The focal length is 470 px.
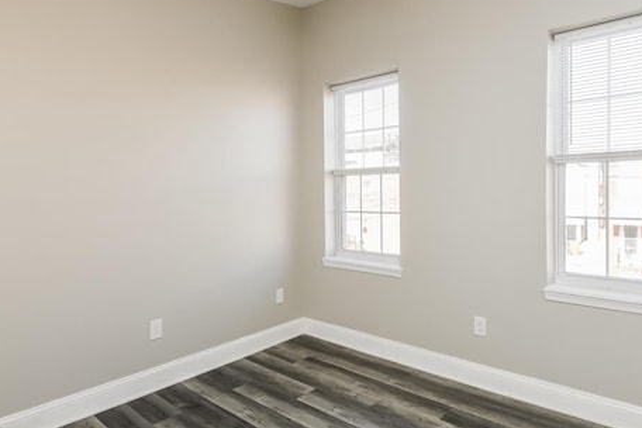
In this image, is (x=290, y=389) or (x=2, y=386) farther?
(x=290, y=389)

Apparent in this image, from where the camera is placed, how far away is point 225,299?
361 cm

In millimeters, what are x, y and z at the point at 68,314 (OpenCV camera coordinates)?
(-1496, 592, 2838)

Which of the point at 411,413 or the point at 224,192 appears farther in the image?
the point at 224,192

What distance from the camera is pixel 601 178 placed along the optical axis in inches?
99.7

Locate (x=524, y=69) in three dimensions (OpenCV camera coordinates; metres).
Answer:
(1.20, -0.85, 2.67)

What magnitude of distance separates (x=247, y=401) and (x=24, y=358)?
1279 millimetres

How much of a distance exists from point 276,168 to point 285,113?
18.9 inches

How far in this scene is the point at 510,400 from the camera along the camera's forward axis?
2.83m

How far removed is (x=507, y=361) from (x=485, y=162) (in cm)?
123

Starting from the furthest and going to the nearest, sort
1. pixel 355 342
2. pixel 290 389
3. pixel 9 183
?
pixel 355 342 > pixel 290 389 > pixel 9 183

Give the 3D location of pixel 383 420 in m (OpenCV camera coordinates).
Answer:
(0.36, 1.16, 2.69)

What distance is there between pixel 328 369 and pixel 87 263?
1758mm

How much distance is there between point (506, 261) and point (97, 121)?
2.66m

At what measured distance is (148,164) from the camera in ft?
10.2

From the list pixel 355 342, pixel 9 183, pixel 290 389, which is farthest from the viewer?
pixel 355 342

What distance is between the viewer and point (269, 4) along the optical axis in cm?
376

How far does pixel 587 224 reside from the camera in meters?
2.60

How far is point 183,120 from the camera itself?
328cm

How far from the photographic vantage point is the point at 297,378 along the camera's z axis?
3286mm

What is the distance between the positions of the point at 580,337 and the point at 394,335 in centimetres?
130

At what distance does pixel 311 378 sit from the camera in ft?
10.8
